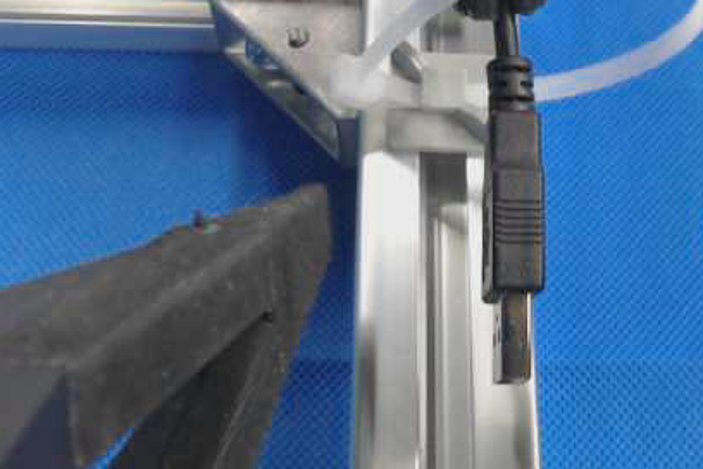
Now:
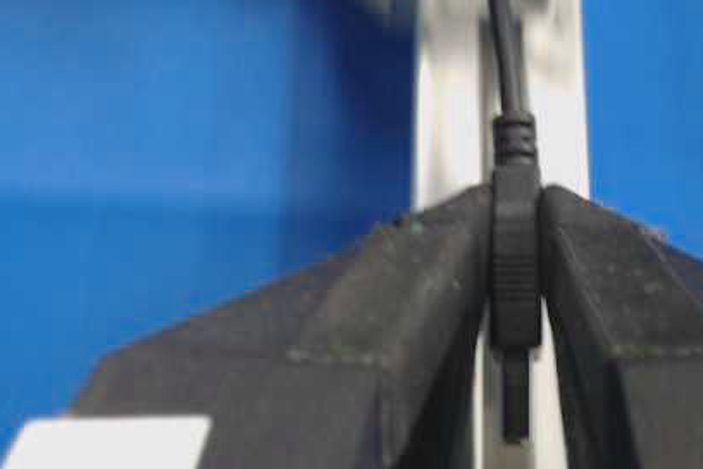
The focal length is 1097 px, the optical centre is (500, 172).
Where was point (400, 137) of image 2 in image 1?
[349, 263]
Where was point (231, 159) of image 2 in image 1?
hidden
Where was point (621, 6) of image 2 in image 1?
[565, 127]
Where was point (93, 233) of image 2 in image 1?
hidden
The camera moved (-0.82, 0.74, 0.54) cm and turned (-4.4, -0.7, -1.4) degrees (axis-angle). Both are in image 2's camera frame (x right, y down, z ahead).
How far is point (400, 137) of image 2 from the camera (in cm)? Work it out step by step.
Same point in image 1: (349, 263)
Lens distortion: small
Corrected for the turn = (349, 263) rotated by (4.4, 0.7, 1.4) degrees = (362, 175)
Disparity in x = 362 − 400 = -38 px
Pixels from centre = 362 − 500 = -138 px
Depth = (focal length × move right − pixels from centre × move ahead) ÷ disparity = (1097 × (-0.82) − (-138) × 0.54) ÷ (-38) = (-899.54 − (-74.52)) ÷ (-38) = -825.02 ÷ (-38) = 21.7 cm
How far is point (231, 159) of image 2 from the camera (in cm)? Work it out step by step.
Same point in image 1: hidden, so can't triangulate
Estimated depth ≈ 21.0 cm
